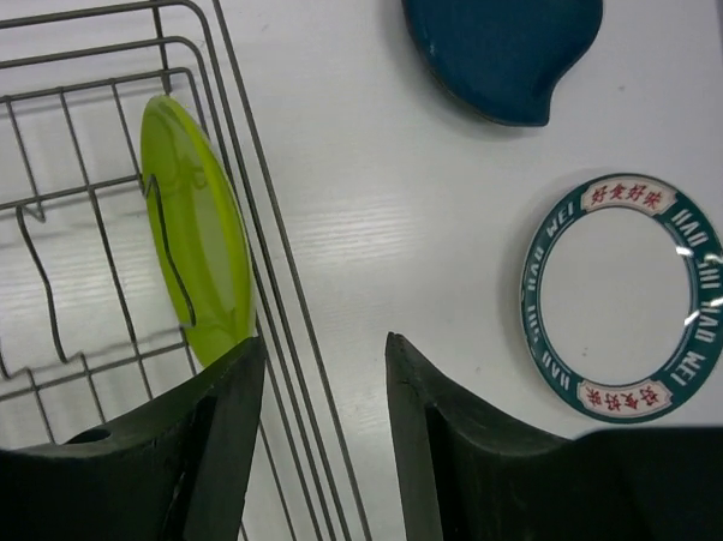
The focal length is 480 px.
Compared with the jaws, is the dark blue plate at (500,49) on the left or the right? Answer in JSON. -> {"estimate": "right"}
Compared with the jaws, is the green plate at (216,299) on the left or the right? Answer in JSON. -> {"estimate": "left"}
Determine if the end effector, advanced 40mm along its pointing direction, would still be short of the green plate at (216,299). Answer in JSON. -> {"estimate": true}
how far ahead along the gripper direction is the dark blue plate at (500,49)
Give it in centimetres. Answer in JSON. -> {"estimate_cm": 27.5}
